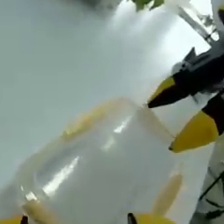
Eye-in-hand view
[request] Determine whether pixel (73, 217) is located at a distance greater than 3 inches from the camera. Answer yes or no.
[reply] yes
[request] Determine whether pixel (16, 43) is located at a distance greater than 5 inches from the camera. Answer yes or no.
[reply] yes
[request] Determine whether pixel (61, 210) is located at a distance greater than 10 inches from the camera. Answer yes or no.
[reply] no
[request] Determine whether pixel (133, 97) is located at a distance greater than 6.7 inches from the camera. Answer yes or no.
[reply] yes
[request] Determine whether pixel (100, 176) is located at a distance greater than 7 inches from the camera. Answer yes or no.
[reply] yes
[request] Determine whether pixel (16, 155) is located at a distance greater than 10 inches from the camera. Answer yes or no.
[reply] no
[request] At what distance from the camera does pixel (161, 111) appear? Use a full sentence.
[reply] From the viewpoint of this photo, pixel (161, 111) is 15.9 inches away.
